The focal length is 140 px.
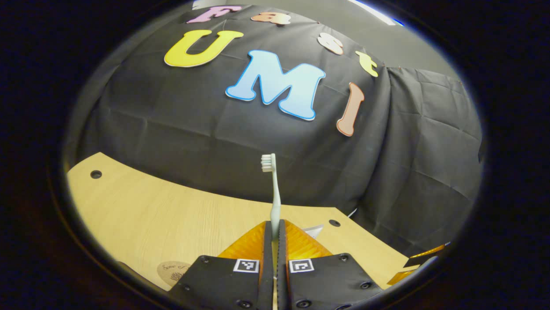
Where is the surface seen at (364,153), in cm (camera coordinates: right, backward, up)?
(61.7, -83.3, 1.3)

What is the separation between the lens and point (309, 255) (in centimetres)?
6.6

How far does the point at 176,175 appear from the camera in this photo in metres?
0.527

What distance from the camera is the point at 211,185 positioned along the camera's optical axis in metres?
0.596

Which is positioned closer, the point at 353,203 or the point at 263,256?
the point at 263,256

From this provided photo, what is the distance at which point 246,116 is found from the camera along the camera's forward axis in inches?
23.06

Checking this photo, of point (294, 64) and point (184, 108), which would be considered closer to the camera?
point (184, 108)

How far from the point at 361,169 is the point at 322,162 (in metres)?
0.381

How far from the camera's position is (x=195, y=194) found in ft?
1.415

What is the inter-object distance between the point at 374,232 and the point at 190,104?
1384 millimetres

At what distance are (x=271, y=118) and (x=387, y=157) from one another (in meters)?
0.891

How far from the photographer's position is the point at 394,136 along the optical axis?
773mm

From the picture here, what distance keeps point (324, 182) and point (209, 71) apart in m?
0.903

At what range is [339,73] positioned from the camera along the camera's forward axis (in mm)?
664

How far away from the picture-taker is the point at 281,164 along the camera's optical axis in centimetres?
67.2

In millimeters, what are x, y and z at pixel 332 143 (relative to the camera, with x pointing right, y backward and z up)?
(318, -735, 72)

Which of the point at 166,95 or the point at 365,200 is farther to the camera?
the point at 365,200

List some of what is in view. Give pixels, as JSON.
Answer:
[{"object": "coaster", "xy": [173, 271]}, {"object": "pale toothbrush", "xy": [275, 190]}]
